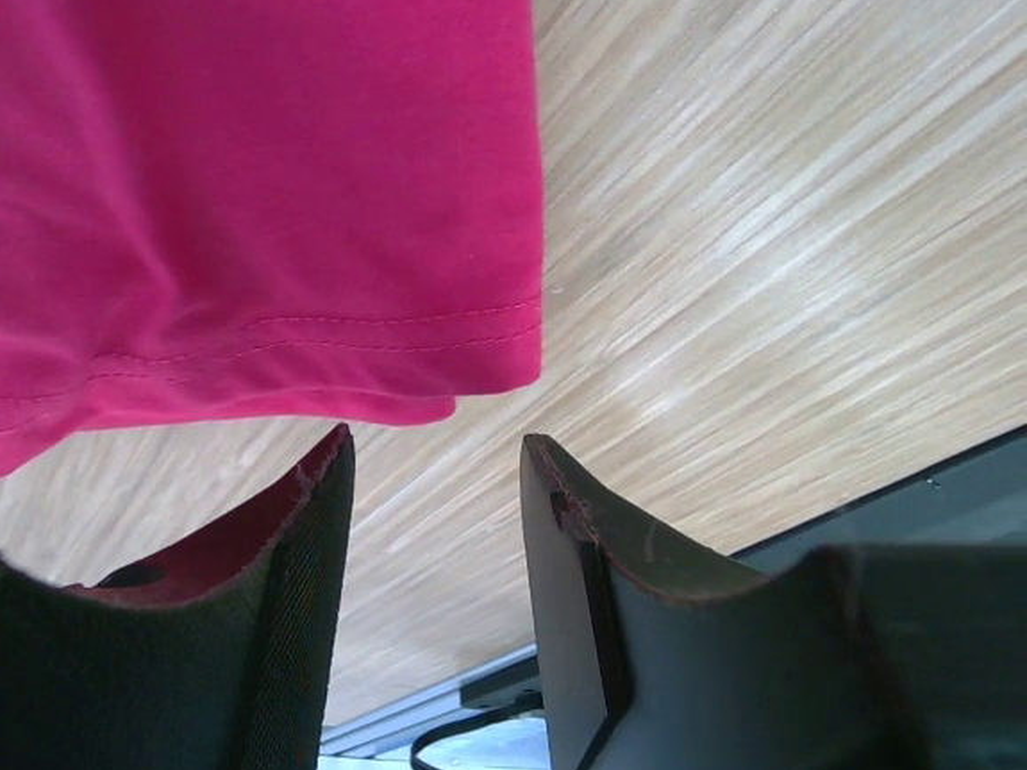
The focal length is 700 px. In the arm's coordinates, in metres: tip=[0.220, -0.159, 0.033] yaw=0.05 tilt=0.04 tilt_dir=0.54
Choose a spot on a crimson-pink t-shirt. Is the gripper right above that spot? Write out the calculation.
Crimson-pink t-shirt: at (211, 172)
Spot straight below the gripper: (440, 400)
Offset right in the picture ≈ -0.036 m
Offset up in the picture ≈ 0.058 m
Picture right, in the arm's axes = (cos(yaw), sin(yaw)) = (cos(0.05), sin(0.05)) = (0.999, 0.050)
Picture up, in the arm's axes = (-sin(yaw), cos(yaw)) = (-0.050, 0.999)
Move = offset right * picture right + offset up * picture up = -0.036 * (0.999, 0.050) + 0.058 * (-0.050, 0.999) = (-0.039, 0.056) m
New position = tip + move = (0.220, -0.159) + (-0.039, 0.056) = (0.181, -0.103) m
Distance to move = sqrt((-0.039)^2 + 0.056^2) = 0.068 m
Lined up (within 0.02 m)? 0.068 >= 0.02, so no
